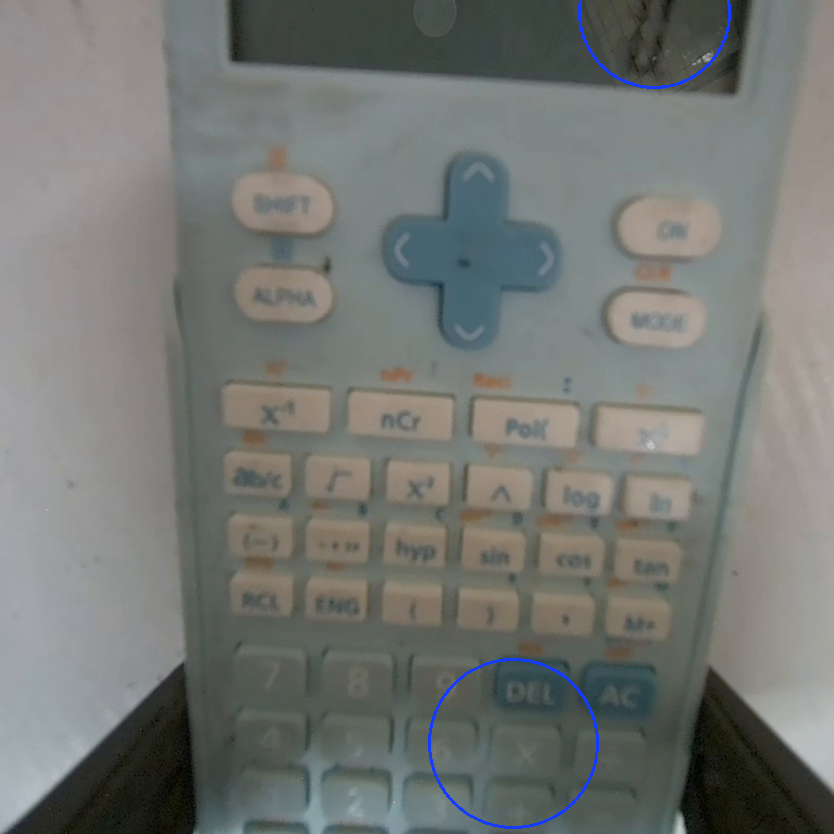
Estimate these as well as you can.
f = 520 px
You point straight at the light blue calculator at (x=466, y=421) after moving 0 centimeters right and 6 centimeters up.
